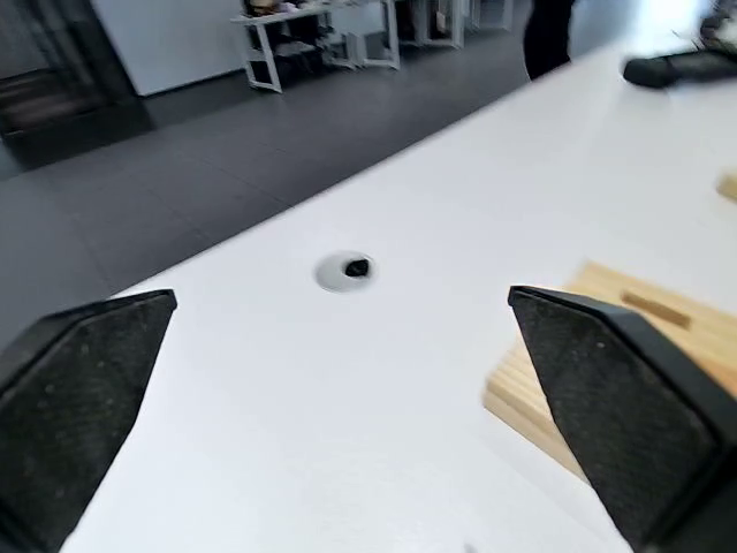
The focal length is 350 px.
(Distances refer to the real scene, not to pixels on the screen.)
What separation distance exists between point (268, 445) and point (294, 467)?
0.024 meters

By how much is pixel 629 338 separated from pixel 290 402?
8.96 inches

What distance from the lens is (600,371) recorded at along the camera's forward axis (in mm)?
64

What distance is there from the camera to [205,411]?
254 mm

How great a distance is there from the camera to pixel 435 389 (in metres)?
0.248

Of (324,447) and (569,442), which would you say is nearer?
(569,442)

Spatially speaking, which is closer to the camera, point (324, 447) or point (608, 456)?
point (608, 456)

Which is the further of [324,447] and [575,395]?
[324,447]

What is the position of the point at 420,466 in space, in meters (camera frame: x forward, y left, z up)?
(0.209, -0.035, -0.106)

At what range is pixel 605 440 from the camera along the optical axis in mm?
64

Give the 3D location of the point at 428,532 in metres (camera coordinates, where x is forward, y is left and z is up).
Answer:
(0.182, -0.035, -0.127)

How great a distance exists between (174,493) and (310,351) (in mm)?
127

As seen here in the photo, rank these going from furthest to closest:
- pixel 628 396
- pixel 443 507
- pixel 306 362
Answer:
pixel 306 362 → pixel 443 507 → pixel 628 396

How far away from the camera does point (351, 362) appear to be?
10.83 inches

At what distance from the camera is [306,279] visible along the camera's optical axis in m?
0.368

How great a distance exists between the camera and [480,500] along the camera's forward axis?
0.191 meters

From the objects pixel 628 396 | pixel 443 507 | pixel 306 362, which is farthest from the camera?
pixel 306 362

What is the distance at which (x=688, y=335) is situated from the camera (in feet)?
0.732

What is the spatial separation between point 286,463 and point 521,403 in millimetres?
147

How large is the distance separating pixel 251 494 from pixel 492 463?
0.142 metres

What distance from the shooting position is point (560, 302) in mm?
78

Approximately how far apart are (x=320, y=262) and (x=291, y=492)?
238mm

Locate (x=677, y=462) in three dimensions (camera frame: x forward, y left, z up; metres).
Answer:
(0.048, -0.044, -0.024)
